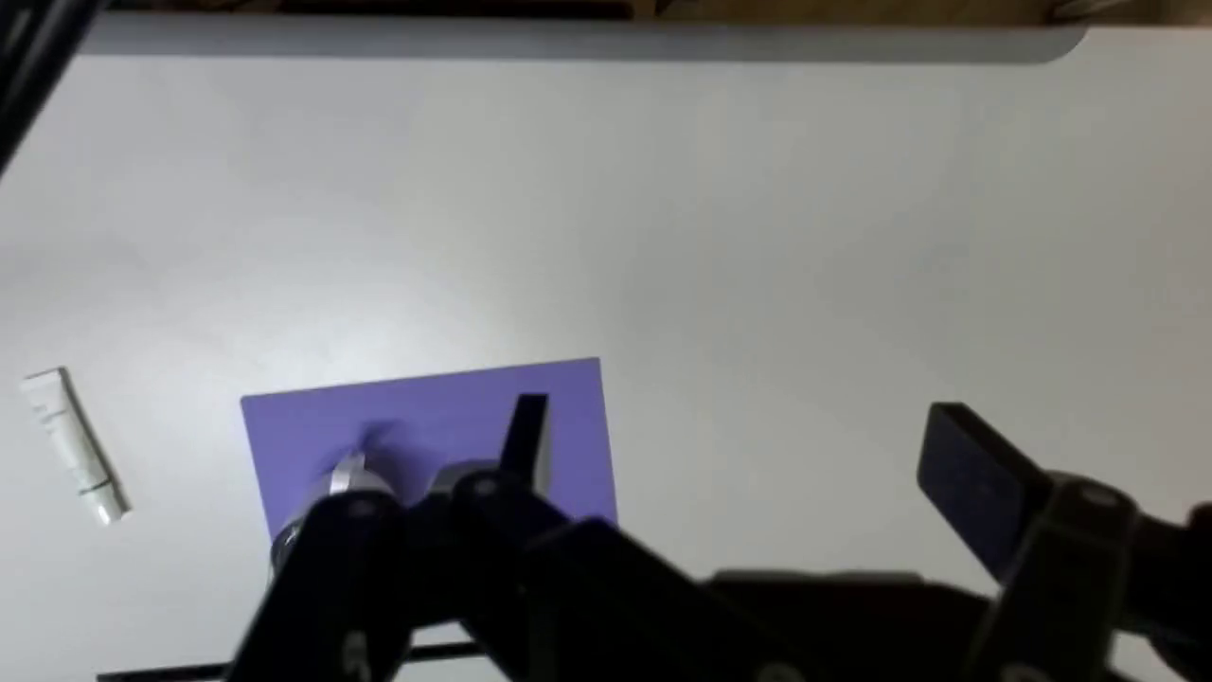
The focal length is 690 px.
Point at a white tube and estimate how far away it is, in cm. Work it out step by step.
Location: (44, 389)
Opposite edges: (39, 373), (106, 524)
Size in the image = sqrt((106 - 39)^2 + (524 - 373)^2) = 165 px
True size ≈ 14.1 cm
Distance = focal length * true size / size in the image = 690 * 14.1 / 165 = 59.0 cm
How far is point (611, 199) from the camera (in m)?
0.623
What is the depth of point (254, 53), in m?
0.561
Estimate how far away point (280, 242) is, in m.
0.595
